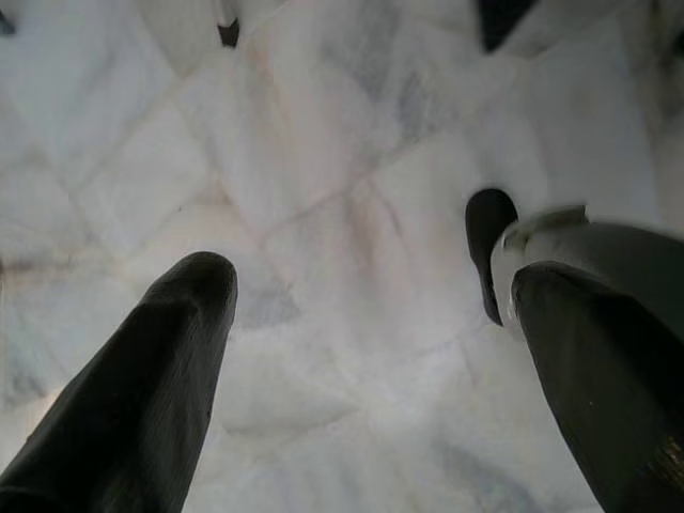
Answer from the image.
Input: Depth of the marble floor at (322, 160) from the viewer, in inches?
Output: 25.0 inches
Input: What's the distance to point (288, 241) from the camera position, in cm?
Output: 66.9 centimetres
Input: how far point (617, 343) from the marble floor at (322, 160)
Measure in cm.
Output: 59.4 centimetres
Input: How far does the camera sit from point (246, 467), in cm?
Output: 76.5 centimetres
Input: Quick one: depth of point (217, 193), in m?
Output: 0.680 metres
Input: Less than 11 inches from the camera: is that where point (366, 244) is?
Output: no
